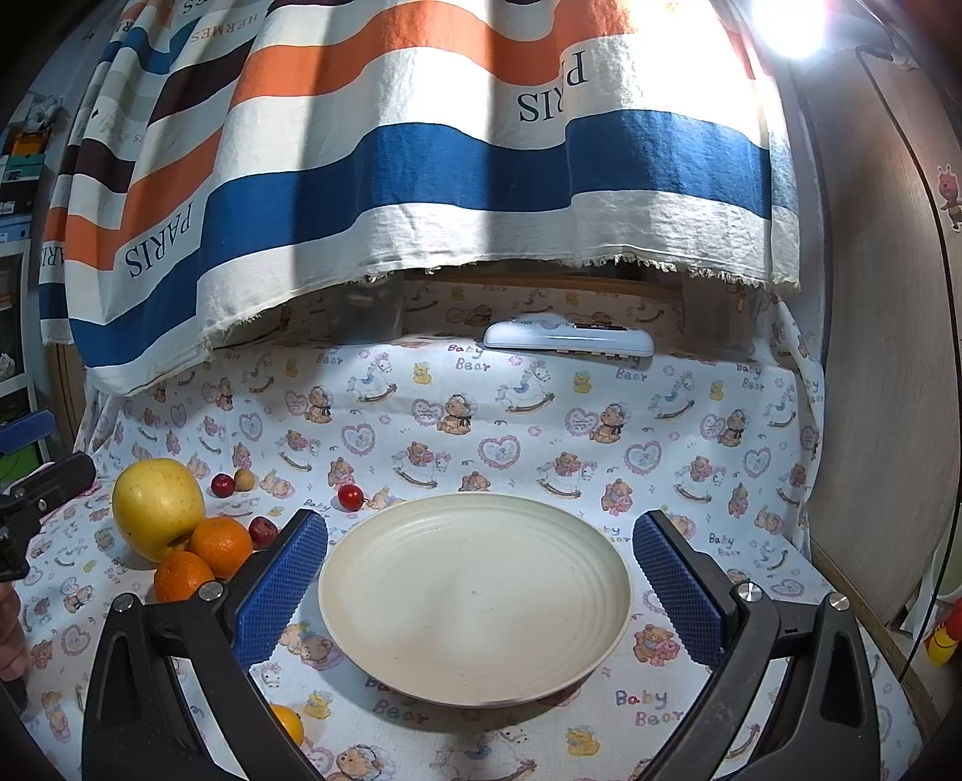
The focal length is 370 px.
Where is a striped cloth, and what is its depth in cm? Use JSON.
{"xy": [258, 153], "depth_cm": 19.8}
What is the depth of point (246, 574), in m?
0.068
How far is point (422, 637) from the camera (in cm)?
18.4
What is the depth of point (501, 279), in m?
0.425
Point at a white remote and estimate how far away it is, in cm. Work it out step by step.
Position in the image: (533, 331)
Endpoints: (487, 328), (651, 338)
Apparent span = √((651 - 487)² + (338 - 328)²) = 164 px
Actual span ≈ 13.5 cm
Distance = focal length × actual span / apparent span = 370 × 13.5 / 164 = 30.5 cm
